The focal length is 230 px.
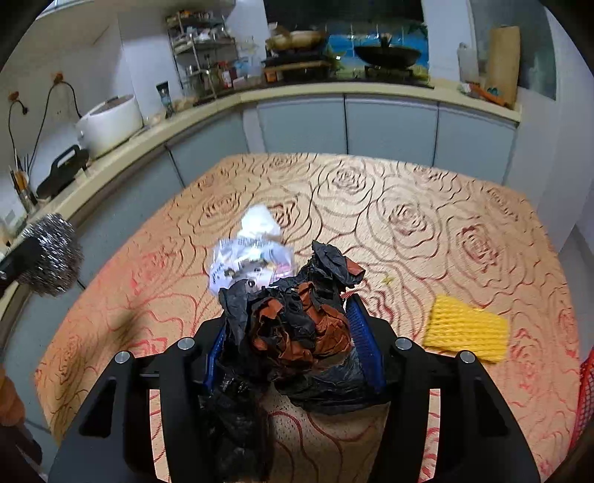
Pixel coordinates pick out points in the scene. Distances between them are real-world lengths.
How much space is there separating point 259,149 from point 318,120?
311 mm

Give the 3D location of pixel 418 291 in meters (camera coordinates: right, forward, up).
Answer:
(0.110, 0.181, -0.043)

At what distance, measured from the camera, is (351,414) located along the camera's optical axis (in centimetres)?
12.0

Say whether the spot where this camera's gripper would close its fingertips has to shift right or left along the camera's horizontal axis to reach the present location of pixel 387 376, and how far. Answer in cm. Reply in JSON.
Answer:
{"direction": "right", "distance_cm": 2.9}

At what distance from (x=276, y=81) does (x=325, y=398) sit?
1411 mm

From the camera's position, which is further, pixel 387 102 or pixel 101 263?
pixel 387 102

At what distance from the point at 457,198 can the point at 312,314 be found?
0.31m

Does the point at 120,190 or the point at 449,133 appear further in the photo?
the point at 449,133

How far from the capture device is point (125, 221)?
1.501 ft

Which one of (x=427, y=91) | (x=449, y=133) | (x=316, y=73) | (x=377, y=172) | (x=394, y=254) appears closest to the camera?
(x=394, y=254)

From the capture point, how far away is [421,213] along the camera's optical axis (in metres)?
0.26

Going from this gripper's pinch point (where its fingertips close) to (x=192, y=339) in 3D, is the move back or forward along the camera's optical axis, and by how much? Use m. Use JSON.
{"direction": "back", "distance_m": 0.054}

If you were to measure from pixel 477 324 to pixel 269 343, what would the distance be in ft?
0.53

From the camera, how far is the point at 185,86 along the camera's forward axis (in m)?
0.90

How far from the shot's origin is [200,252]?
26.2 centimetres

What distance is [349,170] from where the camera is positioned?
1.168 feet

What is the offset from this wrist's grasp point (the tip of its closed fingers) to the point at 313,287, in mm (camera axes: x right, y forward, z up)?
(7, -33, 18)

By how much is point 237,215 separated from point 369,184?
198 millimetres

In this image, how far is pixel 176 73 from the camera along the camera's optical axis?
2.701 ft

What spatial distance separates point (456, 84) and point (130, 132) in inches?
65.39

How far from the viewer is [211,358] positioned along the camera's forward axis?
6.9 cm

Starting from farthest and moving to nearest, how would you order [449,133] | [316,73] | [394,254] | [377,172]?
[316,73] > [449,133] > [377,172] > [394,254]

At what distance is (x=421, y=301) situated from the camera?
0.17 m

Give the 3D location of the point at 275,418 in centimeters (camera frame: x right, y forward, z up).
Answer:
(-1.4, 12.5, -12.1)

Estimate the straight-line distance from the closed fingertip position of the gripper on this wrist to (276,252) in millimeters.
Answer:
70

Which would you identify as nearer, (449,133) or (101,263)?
(101,263)

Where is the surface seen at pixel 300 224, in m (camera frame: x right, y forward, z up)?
(0.006, 0.271, 0.023)
